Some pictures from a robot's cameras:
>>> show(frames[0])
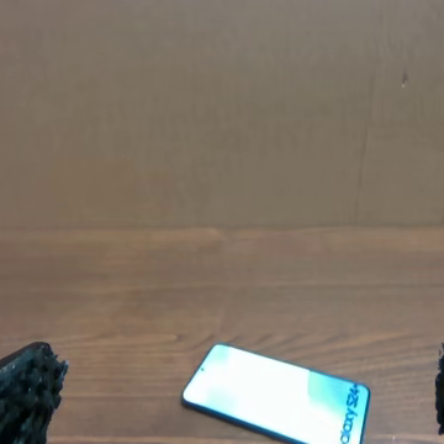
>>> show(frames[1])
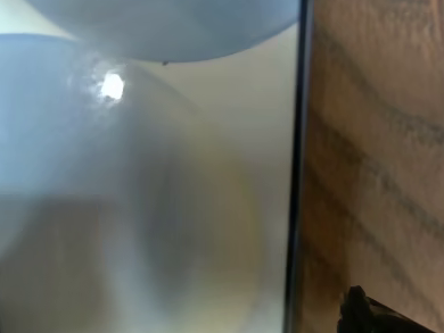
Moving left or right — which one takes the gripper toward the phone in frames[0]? right
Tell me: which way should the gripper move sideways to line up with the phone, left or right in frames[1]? left
